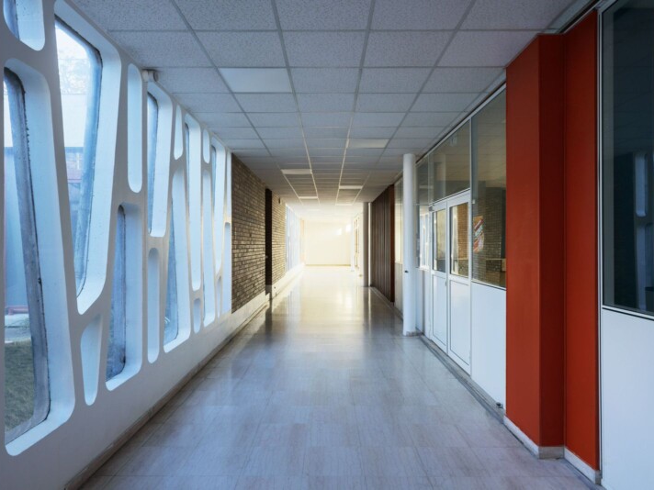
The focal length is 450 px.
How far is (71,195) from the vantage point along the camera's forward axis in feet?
9.66

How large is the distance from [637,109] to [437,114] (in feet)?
8.84

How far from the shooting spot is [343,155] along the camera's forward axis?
7.09 metres

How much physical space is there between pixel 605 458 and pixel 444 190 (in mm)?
3872

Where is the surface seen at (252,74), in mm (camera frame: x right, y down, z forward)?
(-631, -1434, 3824)

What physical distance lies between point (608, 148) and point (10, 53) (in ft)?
10.4

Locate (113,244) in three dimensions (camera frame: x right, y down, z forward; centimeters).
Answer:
(-151, 0, 320)

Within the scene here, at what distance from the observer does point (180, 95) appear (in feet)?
14.3

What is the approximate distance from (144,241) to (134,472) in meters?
1.75

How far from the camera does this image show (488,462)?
298cm

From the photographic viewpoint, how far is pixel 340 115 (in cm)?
493

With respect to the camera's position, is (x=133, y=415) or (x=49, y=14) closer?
(x=49, y=14)

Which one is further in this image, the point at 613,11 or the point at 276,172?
the point at 276,172

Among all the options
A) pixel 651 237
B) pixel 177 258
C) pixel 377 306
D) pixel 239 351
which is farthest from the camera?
pixel 377 306

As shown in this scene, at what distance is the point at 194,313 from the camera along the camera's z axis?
5.16 m

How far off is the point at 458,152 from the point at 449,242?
111cm

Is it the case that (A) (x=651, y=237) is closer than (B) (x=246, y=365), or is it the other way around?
(A) (x=651, y=237)

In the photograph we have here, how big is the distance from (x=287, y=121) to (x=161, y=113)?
143 centimetres

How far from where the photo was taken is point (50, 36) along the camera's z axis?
8.15 feet

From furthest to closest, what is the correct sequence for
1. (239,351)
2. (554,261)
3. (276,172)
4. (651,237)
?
(276,172), (239,351), (554,261), (651,237)

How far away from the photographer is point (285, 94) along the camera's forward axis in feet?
14.0

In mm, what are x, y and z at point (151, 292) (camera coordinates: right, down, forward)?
(-1587, 427, 4092)

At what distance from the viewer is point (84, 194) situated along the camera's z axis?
10.2ft
